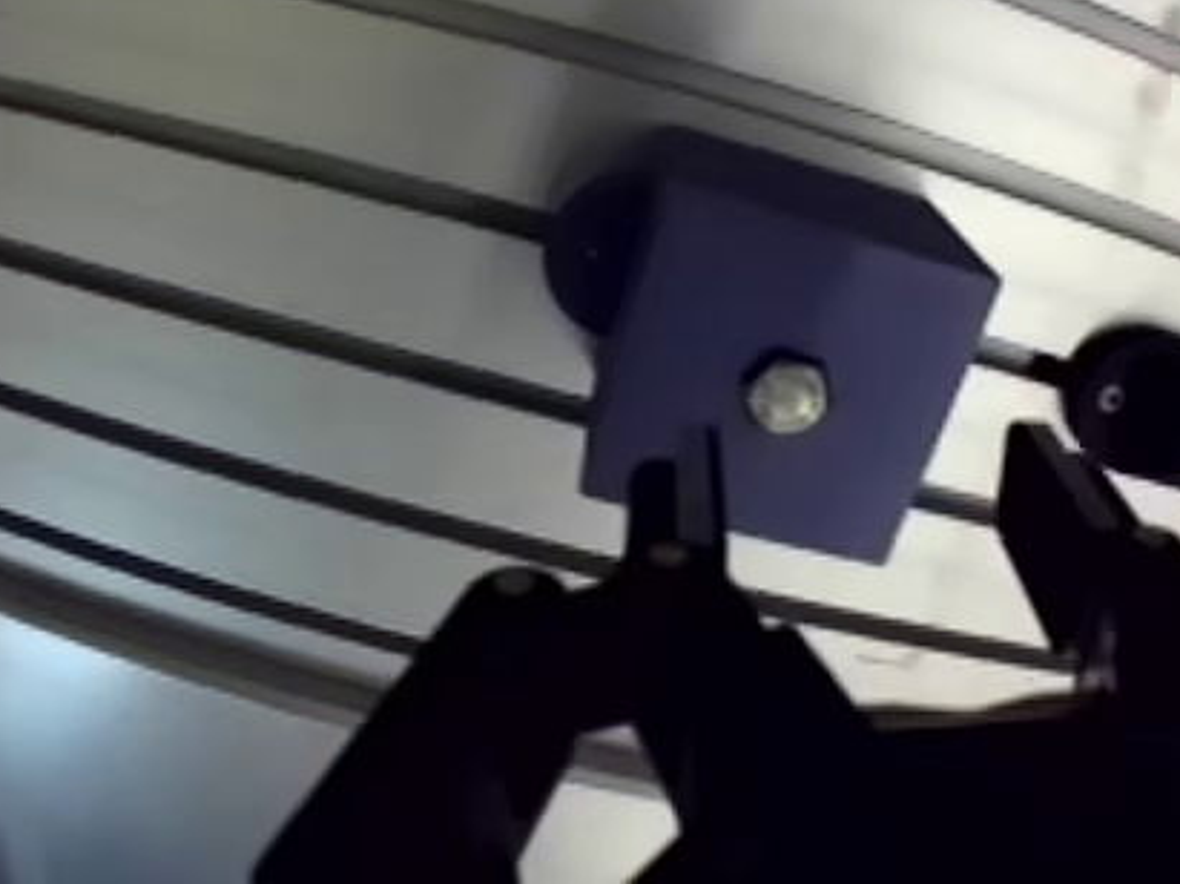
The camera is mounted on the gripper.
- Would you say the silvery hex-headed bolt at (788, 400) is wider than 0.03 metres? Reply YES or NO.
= NO
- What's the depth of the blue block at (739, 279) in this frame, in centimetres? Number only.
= 22.8
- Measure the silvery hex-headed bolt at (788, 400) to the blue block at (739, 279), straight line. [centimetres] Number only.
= 2.8
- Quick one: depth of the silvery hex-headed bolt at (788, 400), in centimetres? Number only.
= 23.5
